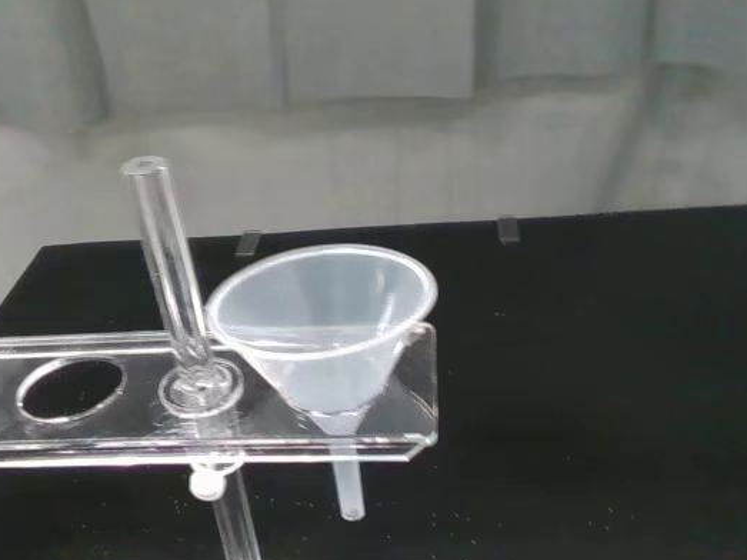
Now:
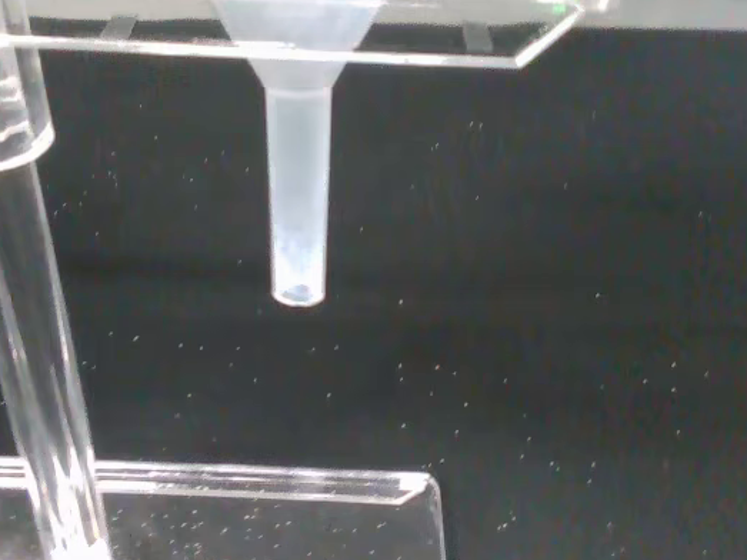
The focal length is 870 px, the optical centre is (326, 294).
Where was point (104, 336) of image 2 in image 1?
[256, 488]
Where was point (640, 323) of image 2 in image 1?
[586, 460]
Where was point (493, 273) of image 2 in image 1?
[494, 428]
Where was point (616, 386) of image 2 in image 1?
[564, 506]
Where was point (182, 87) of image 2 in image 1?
hidden
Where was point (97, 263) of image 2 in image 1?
hidden
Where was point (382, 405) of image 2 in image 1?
[420, 526]
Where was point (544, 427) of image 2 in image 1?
[516, 537]
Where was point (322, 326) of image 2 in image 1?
[384, 473]
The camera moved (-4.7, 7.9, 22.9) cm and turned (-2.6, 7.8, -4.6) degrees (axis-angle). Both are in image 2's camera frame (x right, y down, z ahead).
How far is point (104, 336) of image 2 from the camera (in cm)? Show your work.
Same point in image 1: (256, 488)
Lens distortion: small
Without the rotation = (256, 488) rotated by (2.6, -7.8, 4.6) degrees = (122, 440)
Disparity in y = 440 − 336 = 104 px
Pixels from centre = 440 − 294 = 146 px
Depth = (focal length × move down − pixels from centre × move ahead) ÷ disparity = (870 × 7.9 − 146 × 22.9) ÷ 104 = (6873 − 3343.4) ÷ 104 = 3529.6 ÷ 104 = 33.9 cm
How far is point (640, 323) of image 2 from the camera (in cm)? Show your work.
Same point in image 1: (586, 460)
Lens distortion: small
Without the rotation = (586, 460) rotated by (2.6, -7.8, 4.6) degrees = (448, 430)
Disparity in x = 448 − 640 = -192 px
Pixels from centre = 448 − 326 = 122 px
Depth = (focal length × move right − pixels from centre × move ahead) ÷ disparity = (870 × (-4.7) − 122 × 22.9) ÷ (-192) = (-4089 − 2793.8) ÷ (-192) = -6882.8 ÷ (-192) = 35.8 cm
